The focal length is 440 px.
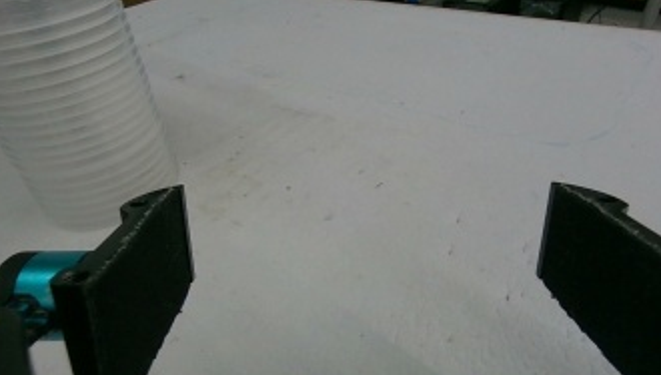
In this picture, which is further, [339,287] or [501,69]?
[501,69]

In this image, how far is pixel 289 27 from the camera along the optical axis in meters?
0.43

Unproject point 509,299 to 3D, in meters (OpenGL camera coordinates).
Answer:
(0.064, -0.040, -0.157)

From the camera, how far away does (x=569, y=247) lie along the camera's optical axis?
0.303 ft

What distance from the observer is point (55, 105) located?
0.17 metres

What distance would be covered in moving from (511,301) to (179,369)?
118 mm

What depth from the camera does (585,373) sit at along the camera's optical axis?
0.439 ft

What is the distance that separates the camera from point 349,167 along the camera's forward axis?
230 mm

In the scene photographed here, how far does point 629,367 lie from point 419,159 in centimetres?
16.1

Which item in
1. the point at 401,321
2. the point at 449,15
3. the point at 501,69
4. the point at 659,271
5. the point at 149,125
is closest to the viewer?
the point at 659,271

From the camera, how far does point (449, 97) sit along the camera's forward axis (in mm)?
286

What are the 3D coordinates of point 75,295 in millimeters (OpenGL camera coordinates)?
(-36, -15, -59)

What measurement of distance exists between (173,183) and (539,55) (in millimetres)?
281

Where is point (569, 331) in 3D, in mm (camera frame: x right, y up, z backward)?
(79, -48, -146)

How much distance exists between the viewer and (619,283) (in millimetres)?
78

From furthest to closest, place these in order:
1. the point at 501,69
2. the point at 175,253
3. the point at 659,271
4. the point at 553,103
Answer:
the point at 501,69 > the point at 553,103 > the point at 175,253 > the point at 659,271

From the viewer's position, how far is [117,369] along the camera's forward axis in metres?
0.07

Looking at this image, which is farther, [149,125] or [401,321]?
[149,125]

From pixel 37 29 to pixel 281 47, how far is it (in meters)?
0.25

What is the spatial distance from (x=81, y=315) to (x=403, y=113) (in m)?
0.24

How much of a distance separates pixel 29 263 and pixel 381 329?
0.11m

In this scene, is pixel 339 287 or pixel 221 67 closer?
pixel 339 287

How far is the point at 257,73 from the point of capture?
0.34 metres
